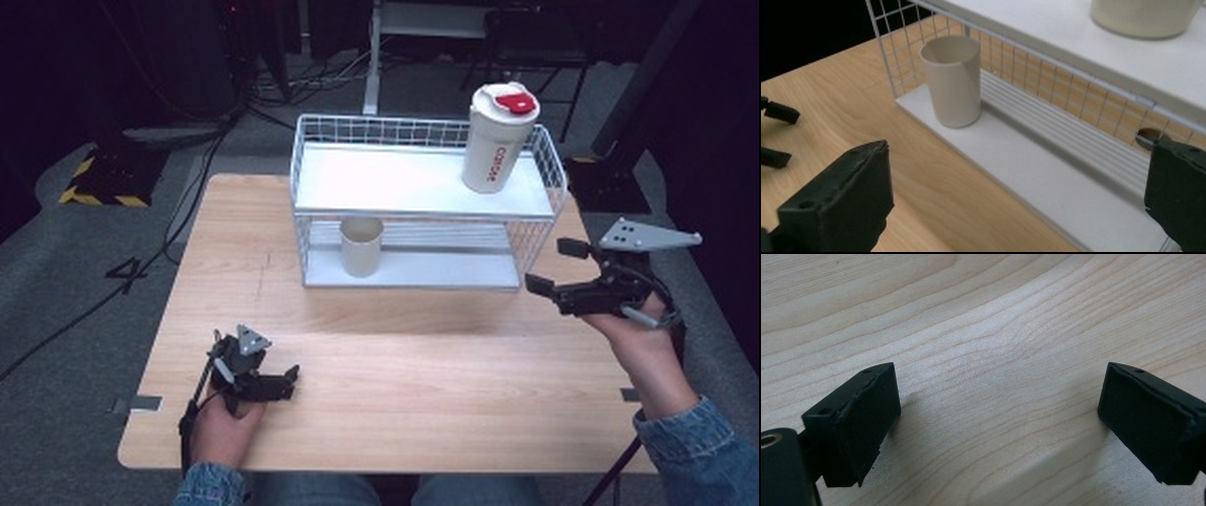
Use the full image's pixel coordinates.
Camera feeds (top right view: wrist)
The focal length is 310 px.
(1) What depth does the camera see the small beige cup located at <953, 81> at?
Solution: Estimated at 36.7 centimeters.
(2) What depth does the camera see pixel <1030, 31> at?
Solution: Estimated at 22.0 centimeters.
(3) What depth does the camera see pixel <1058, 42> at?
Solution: Estimated at 20.7 centimeters.
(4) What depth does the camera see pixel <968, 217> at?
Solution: Estimated at 33.7 centimeters.
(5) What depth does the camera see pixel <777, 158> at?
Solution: Estimated at 38.4 centimeters.
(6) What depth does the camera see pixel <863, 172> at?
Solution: Estimated at 7.5 centimeters.
